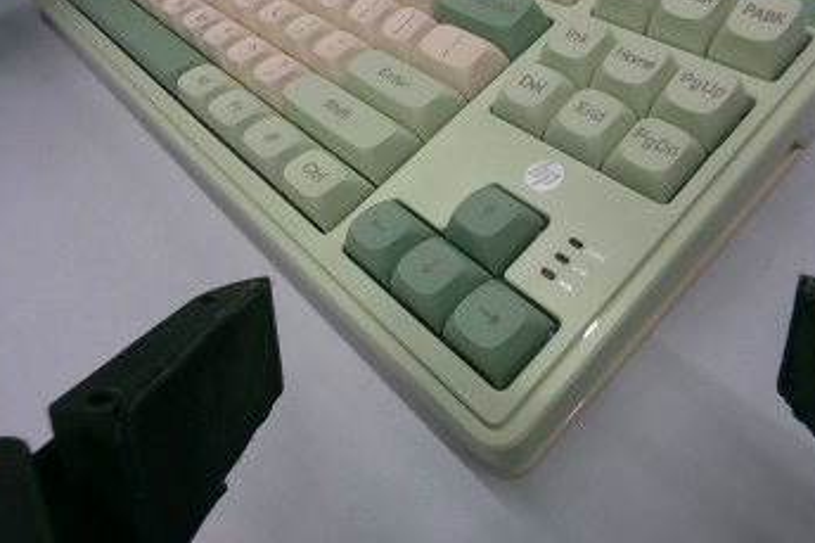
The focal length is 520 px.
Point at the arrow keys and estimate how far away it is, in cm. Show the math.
Position in the image: (453, 264)
Edges: (410, 307), (460, 254)
Size in the image = sqrt((460 - 410)**2 + (307 - 254)**2) = 73 px
Physical size ~ 1.6 cm
Distance = focal length * physical size / size in the image = 520 * 1.6 / 73 = 11.4 cm
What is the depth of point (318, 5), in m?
0.185
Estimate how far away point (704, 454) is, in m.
0.113
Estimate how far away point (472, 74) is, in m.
0.149
